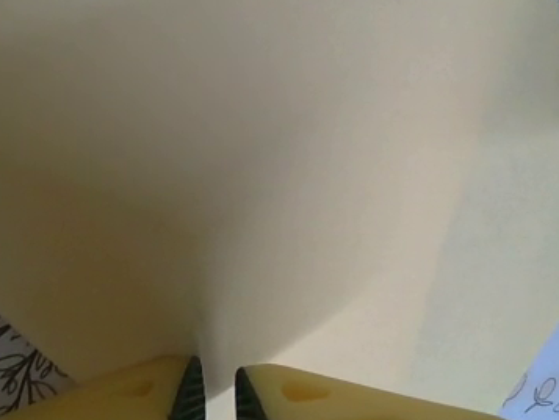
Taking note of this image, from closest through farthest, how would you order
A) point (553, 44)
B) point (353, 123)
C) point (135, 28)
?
point (135, 28) → point (353, 123) → point (553, 44)

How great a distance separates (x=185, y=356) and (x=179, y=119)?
0.117 feet

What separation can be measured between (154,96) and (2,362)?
0.128 ft

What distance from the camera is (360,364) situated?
0.116 m

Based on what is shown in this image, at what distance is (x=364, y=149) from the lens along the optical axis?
9.5cm

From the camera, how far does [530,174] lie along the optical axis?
0.405 ft

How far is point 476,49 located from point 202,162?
52 millimetres

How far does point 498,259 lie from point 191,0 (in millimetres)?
87

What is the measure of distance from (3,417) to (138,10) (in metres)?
0.049

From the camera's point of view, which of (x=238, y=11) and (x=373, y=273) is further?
(x=373, y=273)

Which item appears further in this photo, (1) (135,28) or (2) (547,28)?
(2) (547,28)

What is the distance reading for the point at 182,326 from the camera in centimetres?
8.8

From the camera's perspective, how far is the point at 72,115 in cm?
6.7

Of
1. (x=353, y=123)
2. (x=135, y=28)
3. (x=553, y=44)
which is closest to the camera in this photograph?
(x=135, y=28)

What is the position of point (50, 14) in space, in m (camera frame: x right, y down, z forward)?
(-0.024, -0.021, 0.062)

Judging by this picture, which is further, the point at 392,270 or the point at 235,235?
the point at 392,270

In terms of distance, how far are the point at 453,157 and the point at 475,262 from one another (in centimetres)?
2.6

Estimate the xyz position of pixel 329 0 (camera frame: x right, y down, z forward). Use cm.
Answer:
(0.7, -2.8, 8.2)

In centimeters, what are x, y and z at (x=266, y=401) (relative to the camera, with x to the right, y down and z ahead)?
(-0.2, 2.3, 7.7)

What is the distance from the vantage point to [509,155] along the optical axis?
4.62 inches

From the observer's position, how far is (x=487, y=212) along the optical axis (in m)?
0.120

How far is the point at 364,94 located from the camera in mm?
91

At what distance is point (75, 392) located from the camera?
7.8cm
